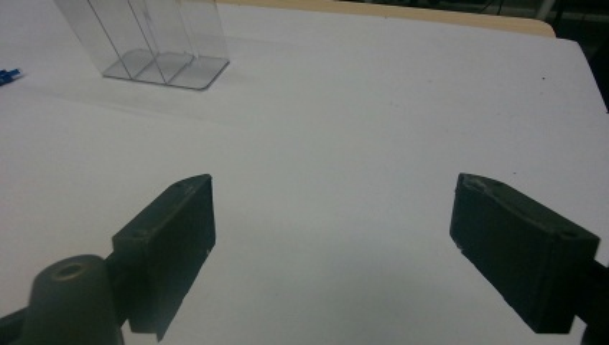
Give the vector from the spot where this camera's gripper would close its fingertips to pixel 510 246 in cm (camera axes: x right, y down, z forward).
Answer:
(4.1, 1.0, -3.7)

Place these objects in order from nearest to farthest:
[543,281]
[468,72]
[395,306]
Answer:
1. [543,281]
2. [395,306]
3. [468,72]

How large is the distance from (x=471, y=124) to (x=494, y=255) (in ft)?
0.636

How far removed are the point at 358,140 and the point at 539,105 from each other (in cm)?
15.7

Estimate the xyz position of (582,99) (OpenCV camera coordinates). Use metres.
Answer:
(0.232, -0.061, 0.257)

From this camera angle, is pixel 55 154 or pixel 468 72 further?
pixel 468 72

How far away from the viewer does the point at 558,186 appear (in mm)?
202

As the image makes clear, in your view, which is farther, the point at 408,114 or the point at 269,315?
the point at 408,114

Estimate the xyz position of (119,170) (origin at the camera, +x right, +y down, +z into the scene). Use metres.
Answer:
(-0.137, -0.002, 0.232)

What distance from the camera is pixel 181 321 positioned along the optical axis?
0.523 feet

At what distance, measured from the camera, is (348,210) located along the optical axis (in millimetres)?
198

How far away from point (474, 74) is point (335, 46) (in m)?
0.141

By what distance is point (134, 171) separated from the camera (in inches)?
9.07

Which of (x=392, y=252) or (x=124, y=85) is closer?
(x=392, y=252)

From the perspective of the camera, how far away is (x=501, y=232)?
0.077 meters

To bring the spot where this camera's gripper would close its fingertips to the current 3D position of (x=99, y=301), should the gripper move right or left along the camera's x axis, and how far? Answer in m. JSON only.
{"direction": "left", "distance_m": 0.045}

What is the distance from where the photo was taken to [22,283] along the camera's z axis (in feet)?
0.578

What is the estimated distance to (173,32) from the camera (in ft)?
0.891

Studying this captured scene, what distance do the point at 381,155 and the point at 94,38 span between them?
279 mm

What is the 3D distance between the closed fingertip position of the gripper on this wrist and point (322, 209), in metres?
0.089

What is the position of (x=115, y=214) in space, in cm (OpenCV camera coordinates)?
(-12.4, 2.8, 20.5)

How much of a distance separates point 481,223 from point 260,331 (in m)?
0.119

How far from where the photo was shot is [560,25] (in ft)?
4.946

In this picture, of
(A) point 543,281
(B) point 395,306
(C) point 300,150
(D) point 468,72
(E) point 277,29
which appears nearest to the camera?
(A) point 543,281

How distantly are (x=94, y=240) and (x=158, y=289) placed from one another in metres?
0.160

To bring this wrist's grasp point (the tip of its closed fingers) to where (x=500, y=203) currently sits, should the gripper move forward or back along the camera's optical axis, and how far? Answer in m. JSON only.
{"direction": "back", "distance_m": 0.035}

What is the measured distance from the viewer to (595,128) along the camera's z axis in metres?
0.235
